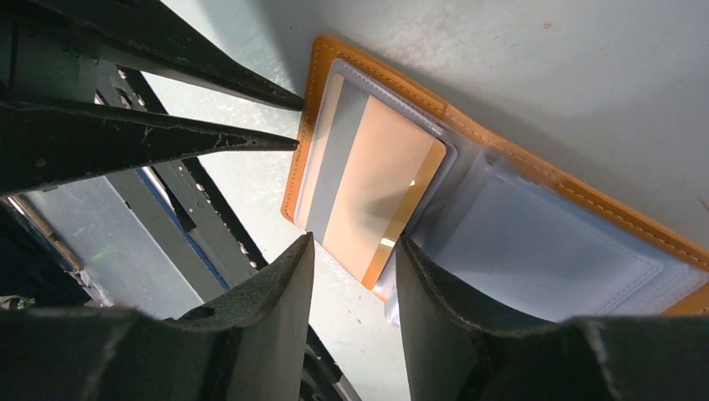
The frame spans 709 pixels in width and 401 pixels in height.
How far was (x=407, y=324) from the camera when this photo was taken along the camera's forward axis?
111 millimetres

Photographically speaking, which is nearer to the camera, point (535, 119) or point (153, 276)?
point (535, 119)

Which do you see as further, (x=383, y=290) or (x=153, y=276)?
(x=153, y=276)

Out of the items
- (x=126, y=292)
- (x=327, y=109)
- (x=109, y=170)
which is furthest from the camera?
(x=126, y=292)

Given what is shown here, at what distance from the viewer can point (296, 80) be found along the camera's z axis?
0.16 metres

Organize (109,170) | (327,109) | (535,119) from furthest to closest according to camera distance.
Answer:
(327,109) → (535,119) → (109,170)

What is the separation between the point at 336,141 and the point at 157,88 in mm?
129

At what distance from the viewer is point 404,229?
15.0 cm

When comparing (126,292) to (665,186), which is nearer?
(665,186)

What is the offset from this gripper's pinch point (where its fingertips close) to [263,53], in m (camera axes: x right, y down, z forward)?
(-0.039, -0.081, 0.007)

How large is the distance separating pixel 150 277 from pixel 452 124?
1.301ft

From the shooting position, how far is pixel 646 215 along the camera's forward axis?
4.53 inches

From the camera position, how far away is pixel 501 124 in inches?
4.84

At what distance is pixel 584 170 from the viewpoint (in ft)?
0.39

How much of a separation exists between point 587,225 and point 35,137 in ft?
0.48

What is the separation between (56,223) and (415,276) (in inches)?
21.86

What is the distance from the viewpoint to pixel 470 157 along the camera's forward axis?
12.4 cm

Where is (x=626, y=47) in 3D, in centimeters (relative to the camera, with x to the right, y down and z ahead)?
(7.2, -4.1, 9.6)

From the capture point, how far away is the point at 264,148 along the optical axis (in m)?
0.14

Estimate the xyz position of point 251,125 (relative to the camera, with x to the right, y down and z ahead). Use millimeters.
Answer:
(-55, -39, 185)

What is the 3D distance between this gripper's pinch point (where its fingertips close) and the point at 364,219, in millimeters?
14

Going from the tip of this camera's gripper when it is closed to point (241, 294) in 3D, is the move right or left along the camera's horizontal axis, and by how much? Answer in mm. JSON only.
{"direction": "left", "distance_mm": 26}

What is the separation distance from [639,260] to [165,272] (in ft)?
1.25

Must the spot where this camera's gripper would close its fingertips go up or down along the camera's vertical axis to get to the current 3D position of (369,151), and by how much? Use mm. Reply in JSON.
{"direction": "up", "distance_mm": 36}

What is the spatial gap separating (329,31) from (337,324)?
0.637 feet

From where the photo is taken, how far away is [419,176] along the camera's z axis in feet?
0.44

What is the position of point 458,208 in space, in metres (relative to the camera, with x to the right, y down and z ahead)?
(0.037, 0.003, 0.132)
